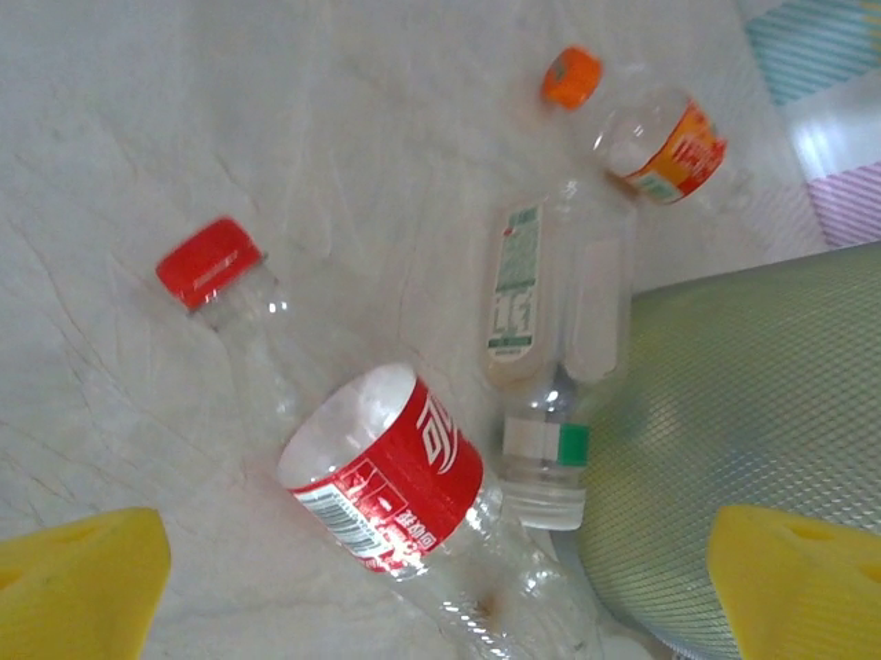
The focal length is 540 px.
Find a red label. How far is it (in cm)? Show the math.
Pixel: (393, 505)
Endpoints: (339, 540), (460, 434)
Size in the image = √((460 − 339)² + (540 − 434)²) = 161 px
Actual size ≈ 5.6 cm
Depth = focal length × actual size / size in the image = 540 × 5.6 / 161 = 18.8 cm
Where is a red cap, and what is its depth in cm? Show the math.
Pixel: (218, 253)
Endpoints: (170, 292), (245, 232)
Size in the image = √((245 − 170)² + (292 − 232)²) = 96 px
Actual size ≈ 2.9 cm
Depth = focal length × actual size / size in the image = 540 × 2.9 / 96 = 16.3 cm
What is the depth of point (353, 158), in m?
0.242
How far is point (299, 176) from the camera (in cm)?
22.7
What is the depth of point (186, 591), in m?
0.190
